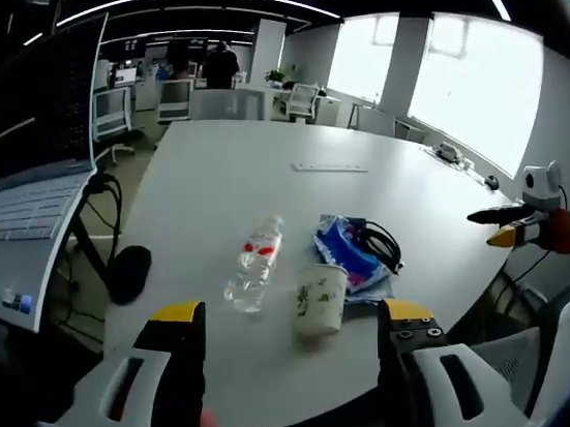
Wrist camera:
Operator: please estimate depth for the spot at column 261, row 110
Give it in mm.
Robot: The spot at column 261, row 110 sits 1143mm from the camera.
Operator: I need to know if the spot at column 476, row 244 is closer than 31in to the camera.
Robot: Yes
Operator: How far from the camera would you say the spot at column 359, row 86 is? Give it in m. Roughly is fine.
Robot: The spot at column 359, row 86 lies at roughly 3.38m from the camera.
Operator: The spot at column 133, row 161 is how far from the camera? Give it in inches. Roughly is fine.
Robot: The estimated depth of the spot at column 133, row 161 from the camera is 81in.
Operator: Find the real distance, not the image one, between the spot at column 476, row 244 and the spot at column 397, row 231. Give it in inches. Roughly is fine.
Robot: A string stretched from the spot at column 476, row 244 to the spot at column 397, row 231 would measure 13in.
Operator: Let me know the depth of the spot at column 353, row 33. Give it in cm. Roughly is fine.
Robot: Measured from the camera, the spot at column 353, row 33 is 314cm away.
